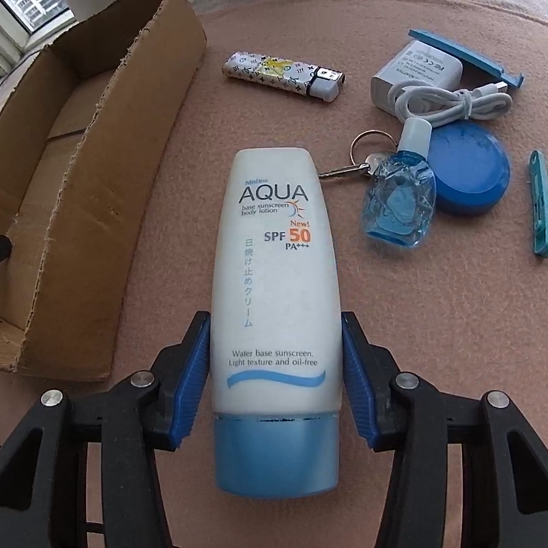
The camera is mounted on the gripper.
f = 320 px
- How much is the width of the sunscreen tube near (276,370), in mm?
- Best guess: 44 mm.
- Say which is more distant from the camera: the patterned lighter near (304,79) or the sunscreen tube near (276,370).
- The patterned lighter, I'd say.
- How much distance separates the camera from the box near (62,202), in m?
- 0.105 m, roughly.
